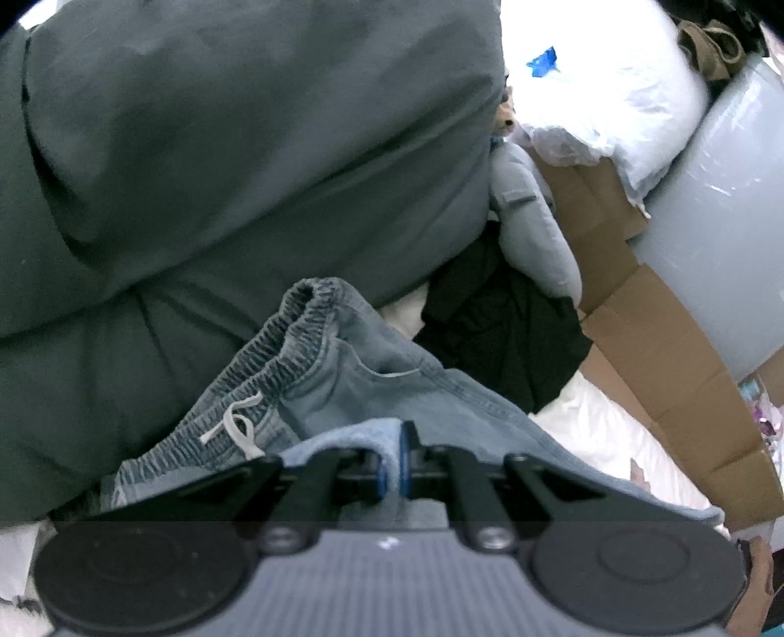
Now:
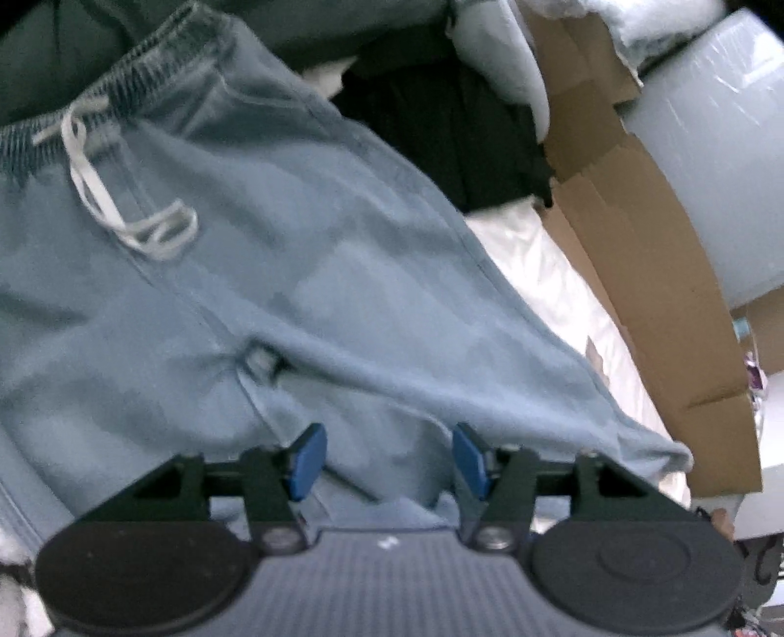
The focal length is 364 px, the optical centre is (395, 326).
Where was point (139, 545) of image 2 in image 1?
on the gripper
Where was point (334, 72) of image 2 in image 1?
[412, 308]
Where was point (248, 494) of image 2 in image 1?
on the gripper
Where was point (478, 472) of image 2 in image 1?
on the gripper
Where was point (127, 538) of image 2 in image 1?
on the gripper
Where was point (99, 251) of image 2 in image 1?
hidden
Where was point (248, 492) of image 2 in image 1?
on the gripper
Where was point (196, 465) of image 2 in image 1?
on the gripper
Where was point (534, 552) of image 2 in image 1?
on the gripper
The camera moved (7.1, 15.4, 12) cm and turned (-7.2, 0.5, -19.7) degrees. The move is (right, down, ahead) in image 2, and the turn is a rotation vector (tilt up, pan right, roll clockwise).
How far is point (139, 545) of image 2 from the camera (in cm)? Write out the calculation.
Match in image 1: it moves with the camera, so can't triangulate
Estimated depth: about 4.4 cm
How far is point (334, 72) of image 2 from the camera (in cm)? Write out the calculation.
Match in image 1: (412, 308)
Lens distortion: too large to triangulate
Estimated depth: about 24.2 cm
